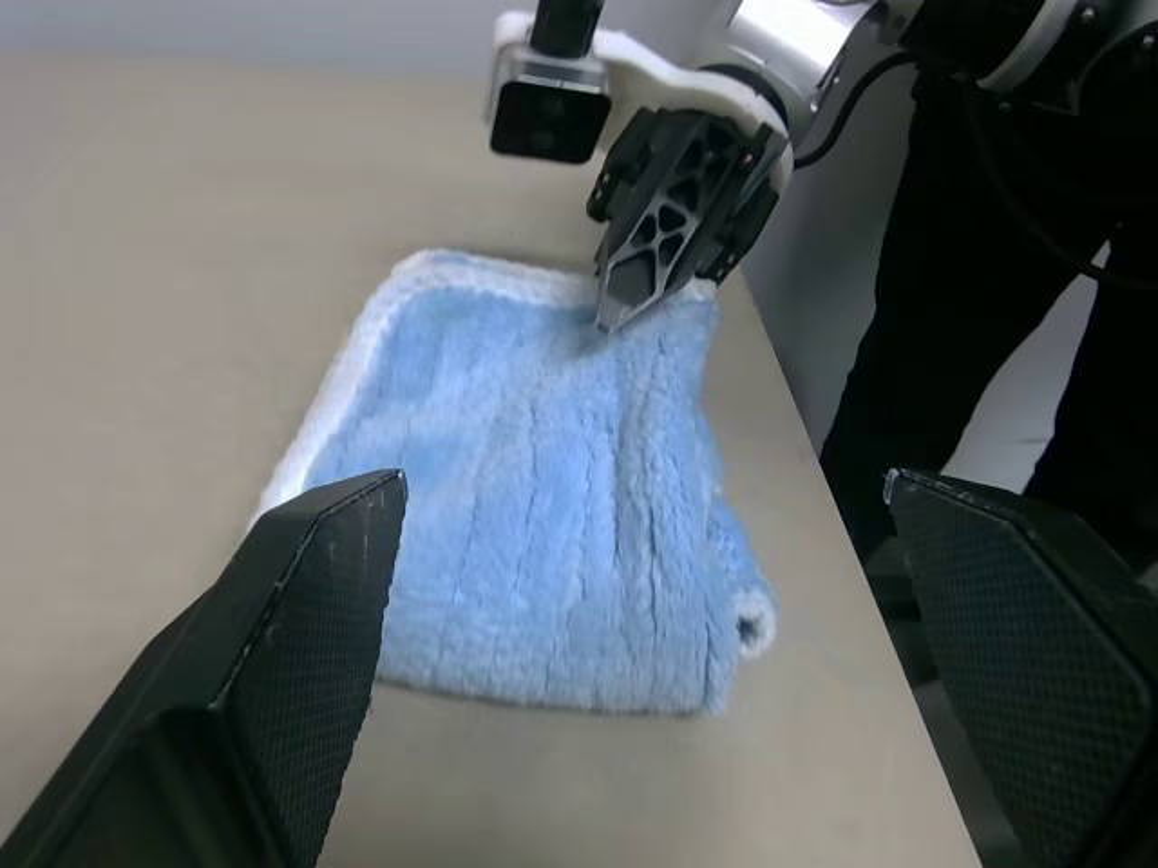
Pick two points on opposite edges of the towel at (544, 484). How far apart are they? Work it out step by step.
Actual span ≈ 13.0 cm
Edge pixels: (289, 453), (727, 507)
Span in the image = √((727 − 289)² + (507 − 453)²) = 441 px
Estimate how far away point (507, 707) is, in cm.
16.9
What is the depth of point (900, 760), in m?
0.169
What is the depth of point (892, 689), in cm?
18.3
